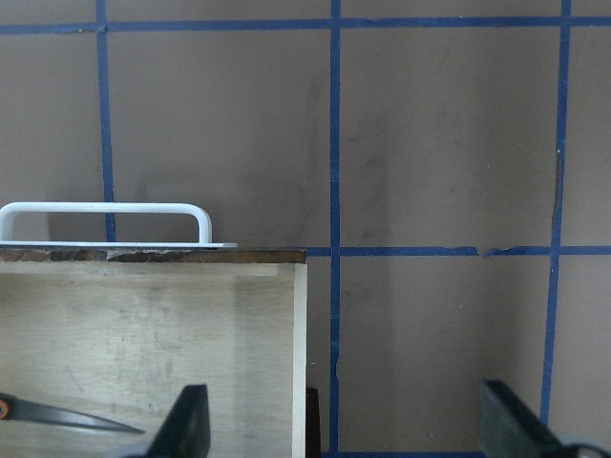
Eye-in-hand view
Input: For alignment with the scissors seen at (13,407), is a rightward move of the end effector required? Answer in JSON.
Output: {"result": false}
